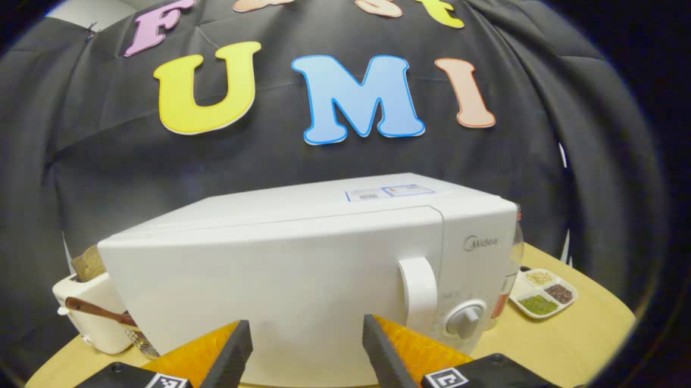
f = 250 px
**Distance from camera to the microwave at pixel (303,280): does it exceed 40 centimetres? Yes or no?**
no

**Tell me the distance from the viewpoint to the spot at pixel (451,156). Use centimeters. Answer in a sentence.**
The depth of the spot at pixel (451,156) is 72.4 centimetres.

**Tell me the distance from the viewpoint to the spot at pixel (242,342). Use centimeters. Answer in a sentence.**
The distance from the camera to the spot at pixel (242,342) is 10.9 centimetres.

**Distance of the spot at pixel (452,82) from the lens (centimeters)? Answer in a sentence.**
The z-distance from the camera to the spot at pixel (452,82) is 71.9 centimetres.

**Is the spot at pixel (261,339) or the spot at pixel (339,151) the nearer one? Answer in a sentence.**
In this photo, of the spot at pixel (261,339) and the spot at pixel (339,151), the one closer to the camera is the spot at pixel (261,339).

**Judging by depth only, is the spot at pixel (378,225) nearer to the viewer than the spot at pixel (209,348)? Yes or no?**
no

